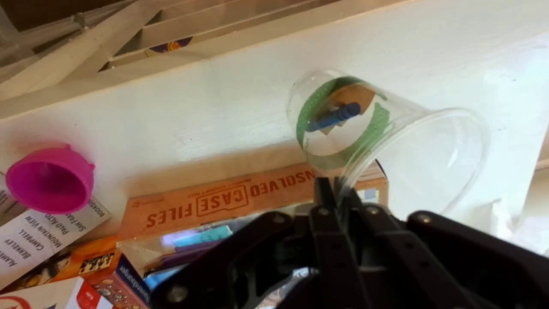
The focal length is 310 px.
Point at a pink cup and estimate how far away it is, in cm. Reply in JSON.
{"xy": [50, 180], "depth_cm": 27.8}
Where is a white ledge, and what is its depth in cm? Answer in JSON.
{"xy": [188, 111], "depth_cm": 26.9}
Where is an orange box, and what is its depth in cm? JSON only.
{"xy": [232, 189], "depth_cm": 30.2}
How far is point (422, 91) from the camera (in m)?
0.287
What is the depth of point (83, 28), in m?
0.683
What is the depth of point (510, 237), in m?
0.415
